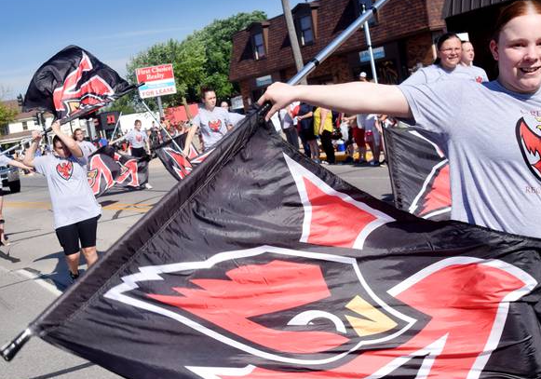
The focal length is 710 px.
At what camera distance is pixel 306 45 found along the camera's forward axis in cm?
3724

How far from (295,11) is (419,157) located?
107 feet

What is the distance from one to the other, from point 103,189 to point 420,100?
14.5m

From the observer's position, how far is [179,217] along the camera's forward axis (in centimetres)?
273

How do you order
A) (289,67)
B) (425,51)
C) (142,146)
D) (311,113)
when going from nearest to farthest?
1. (311,113)
2. (142,146)
3. (425,51)
4. (289,67)

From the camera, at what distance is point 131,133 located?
24.3 m

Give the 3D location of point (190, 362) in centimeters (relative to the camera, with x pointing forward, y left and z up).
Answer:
(266, 30, -66)

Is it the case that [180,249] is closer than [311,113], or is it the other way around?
[180,249]

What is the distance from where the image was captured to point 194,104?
66.8 m

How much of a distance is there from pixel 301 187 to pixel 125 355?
0.94m

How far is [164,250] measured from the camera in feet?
8.85

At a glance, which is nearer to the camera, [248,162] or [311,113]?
[248,162]

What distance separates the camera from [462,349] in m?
2.69

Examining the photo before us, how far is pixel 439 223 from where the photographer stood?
9.02ft

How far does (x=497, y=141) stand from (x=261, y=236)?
0.97m

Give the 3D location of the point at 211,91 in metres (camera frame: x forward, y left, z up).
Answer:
(11.18, 0.92, 1.53)

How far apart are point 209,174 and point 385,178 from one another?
11.0 m

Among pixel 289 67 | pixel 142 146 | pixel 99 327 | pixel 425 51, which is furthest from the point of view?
pixel 289 67

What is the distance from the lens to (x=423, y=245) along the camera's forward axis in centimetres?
274

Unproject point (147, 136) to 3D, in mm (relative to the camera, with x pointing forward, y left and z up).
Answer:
(36138, 6256, 2696)

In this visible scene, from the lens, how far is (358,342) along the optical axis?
278 centimetres

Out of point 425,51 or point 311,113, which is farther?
point 425,51

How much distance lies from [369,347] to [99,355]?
1.04 metres
